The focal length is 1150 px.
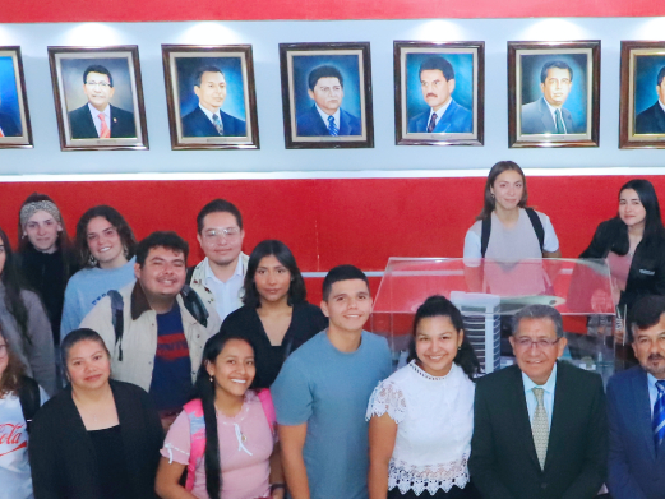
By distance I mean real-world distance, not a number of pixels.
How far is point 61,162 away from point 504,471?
4.81m

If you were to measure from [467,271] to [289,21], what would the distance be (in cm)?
299

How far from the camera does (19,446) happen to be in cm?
428

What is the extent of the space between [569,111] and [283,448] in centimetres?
410

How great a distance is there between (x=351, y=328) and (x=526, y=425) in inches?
28.4

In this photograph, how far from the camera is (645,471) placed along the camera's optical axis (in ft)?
13.4

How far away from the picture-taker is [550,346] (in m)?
4.01

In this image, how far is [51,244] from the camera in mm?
5714

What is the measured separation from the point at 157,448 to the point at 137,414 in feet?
0.51

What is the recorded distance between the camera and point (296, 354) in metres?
4.24

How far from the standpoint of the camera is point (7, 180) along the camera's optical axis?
802 cm

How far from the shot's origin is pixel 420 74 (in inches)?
299

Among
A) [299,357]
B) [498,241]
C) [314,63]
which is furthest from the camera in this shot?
[314,63]

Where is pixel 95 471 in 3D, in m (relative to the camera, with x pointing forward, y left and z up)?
(4.22, 0.83, -0.79)

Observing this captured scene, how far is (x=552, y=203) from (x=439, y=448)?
12.5 ft

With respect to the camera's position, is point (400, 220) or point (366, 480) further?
point (400, 220)

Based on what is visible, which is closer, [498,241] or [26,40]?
[498,241]

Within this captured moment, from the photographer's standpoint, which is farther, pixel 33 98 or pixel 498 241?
pixel 33 98

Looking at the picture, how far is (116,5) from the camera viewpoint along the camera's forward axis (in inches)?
302

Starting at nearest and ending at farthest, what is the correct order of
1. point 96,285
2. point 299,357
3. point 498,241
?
point 299,357, point 96,285, point 498,241

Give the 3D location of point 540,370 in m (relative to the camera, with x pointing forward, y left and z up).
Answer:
(4.05, -0.74, -0.43)

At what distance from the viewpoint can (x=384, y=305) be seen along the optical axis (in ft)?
16.3

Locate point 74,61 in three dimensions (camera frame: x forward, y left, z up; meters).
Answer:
(7.83, 1.63, 1.20)
